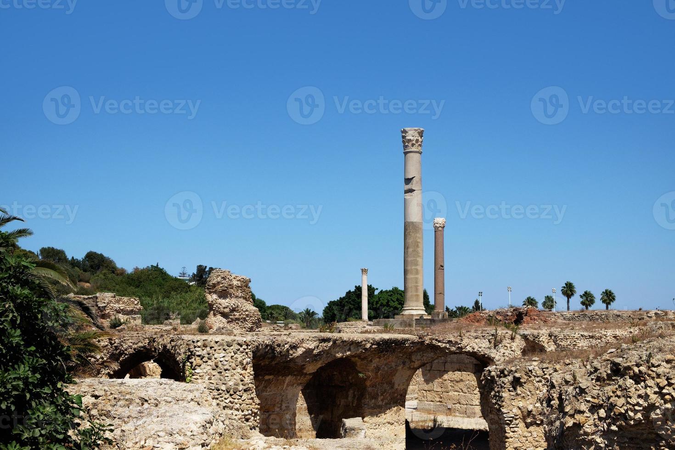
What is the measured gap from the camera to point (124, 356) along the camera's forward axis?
1903 centimetres

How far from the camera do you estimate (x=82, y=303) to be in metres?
17.6

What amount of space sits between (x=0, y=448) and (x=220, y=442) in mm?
3865

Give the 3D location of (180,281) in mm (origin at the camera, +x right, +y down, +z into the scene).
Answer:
(-12837, 4629, 58969)

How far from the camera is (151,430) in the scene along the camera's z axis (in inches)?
459

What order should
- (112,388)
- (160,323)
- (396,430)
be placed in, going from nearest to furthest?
(112,388), (396,430), (160,323)

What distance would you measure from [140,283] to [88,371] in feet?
131

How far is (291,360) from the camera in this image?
1972cm

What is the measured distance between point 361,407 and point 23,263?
595 inches

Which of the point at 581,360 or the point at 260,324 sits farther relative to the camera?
the point at 260,324

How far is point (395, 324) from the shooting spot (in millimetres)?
29062

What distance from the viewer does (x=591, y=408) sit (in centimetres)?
1302

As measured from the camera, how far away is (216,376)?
16.7 m

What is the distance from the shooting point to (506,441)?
59.8ft

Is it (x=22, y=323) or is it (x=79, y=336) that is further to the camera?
(x=79, y=336)

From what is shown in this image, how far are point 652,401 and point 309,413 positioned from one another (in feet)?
48.2

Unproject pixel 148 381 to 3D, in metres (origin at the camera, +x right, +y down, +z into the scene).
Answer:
(-3.59, 2.97, 13.69)

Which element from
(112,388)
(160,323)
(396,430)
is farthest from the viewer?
(160,323)

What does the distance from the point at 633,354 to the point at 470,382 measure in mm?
18906

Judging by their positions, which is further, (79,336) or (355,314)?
(355,314)

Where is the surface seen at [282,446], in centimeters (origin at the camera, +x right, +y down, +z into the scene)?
(-98, 394, 1286)

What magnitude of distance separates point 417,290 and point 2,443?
22.9 metres

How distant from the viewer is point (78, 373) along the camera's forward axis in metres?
16.9
